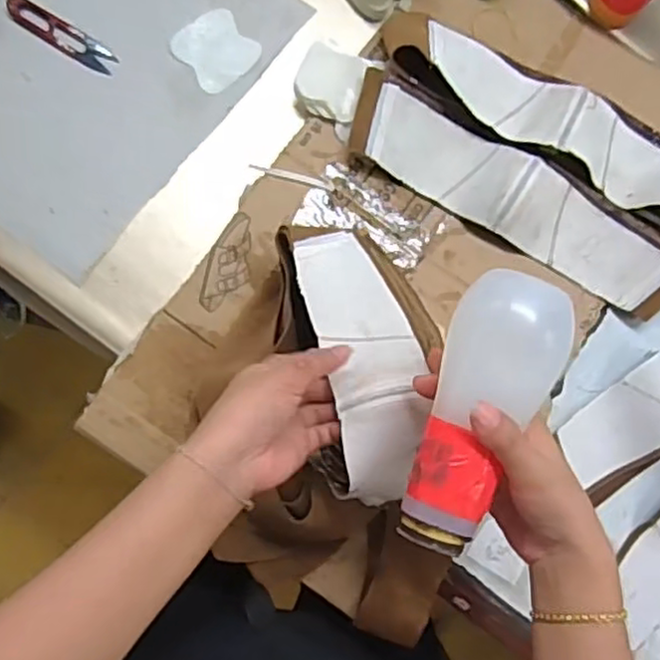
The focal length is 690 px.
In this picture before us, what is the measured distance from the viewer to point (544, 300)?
0.404m

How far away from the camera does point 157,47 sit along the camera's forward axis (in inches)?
25.56

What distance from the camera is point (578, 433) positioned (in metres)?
0.604

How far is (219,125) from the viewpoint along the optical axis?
2.127 ft

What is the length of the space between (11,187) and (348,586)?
0.451 metres

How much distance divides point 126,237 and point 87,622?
36.2cm

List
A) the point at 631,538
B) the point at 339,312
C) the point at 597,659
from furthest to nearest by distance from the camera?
the point at 631,538 > the point at 339,312 > the point at 597,659

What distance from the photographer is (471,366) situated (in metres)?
0.406

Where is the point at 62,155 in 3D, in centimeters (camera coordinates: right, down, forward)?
(-23.5, -15.0, 63.1)

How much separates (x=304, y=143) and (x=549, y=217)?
23.2 cm

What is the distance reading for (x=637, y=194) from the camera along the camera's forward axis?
0.624 meters

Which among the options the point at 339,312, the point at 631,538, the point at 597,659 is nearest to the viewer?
the point at 597,659

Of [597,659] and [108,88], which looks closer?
[597,659]

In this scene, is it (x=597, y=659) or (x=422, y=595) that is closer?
(x=597, y=659)

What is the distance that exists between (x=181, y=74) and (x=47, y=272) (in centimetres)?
21.4

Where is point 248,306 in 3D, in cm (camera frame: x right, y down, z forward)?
(-7.2, -1.9, 62.1)

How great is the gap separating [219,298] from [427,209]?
0.208 m

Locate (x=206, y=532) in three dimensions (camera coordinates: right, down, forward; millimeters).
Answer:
(-72, 120, 400)

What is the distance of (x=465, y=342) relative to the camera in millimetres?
412

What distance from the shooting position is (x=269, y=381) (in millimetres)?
426

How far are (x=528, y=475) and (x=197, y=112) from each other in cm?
44.7

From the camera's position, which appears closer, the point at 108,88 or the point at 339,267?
the point at 339,267

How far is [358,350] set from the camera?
501 mm
